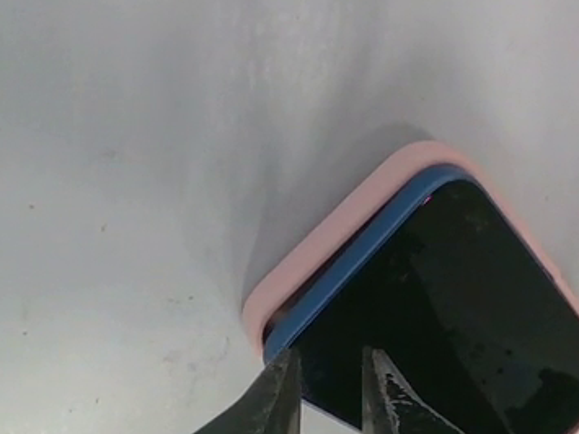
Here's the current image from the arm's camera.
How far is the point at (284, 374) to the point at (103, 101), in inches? 2.7 in
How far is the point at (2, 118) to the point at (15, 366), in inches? 2.3 in
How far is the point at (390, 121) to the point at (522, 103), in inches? 1.6 in
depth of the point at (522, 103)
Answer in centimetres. 17.6 cm
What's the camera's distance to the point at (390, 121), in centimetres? 16.4 cm
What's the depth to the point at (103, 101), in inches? 5.5 in
